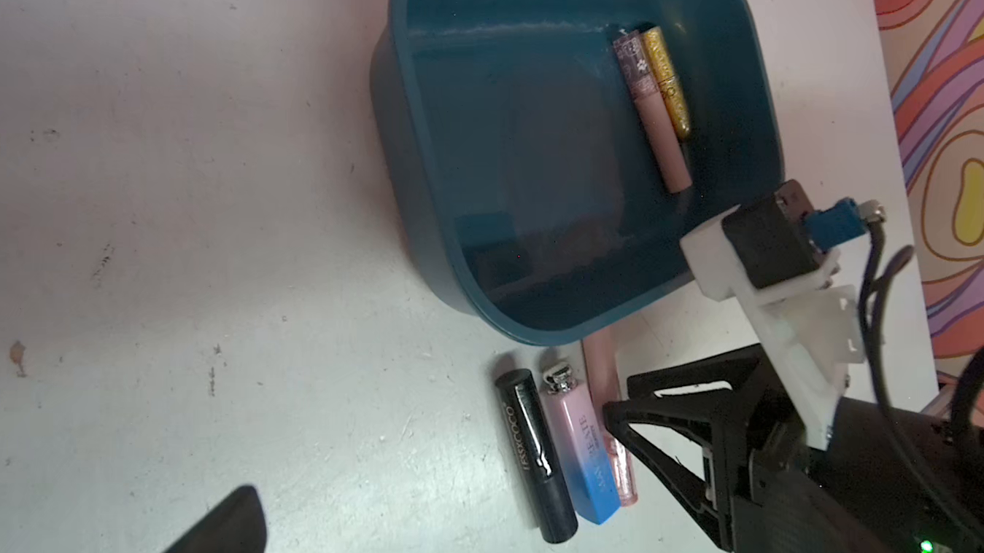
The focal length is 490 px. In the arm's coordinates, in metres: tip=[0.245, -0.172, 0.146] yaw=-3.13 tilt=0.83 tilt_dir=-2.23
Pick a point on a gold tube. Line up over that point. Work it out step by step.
Gold tube: pixel (669, 78)
Going straight down, the gripper lands at: (319, 408)
Error right in the picture ≈ 0.212 m
Error up in the picture ≈ 0.182 m
Picture right, in the arm's axes = (cos(yaw), sin(yaw)) = (cos(-3.13), sin(-3.13)) = (-1.000, -0.012)
Picture up, in the arm's axes = (-sin(yaw), cos(yaw)) = (0.012, -1.000)
Move = error right * picture right + error up * picture up = 0.212 * (-1.000, -0.012) + 0.182 * (0.012, -1.000) = (-0.210, -0.185) m
Target = tip + move = (0.245, -0.172) + (-0.210, -0.185) = (0.035, -0.357) m
Length of the move = sqrt((-0.210)^2 + (-0.185)^2) = 0.280 m
Already lined up (within 0.02 m)? 0.280 >= 0.02, so no
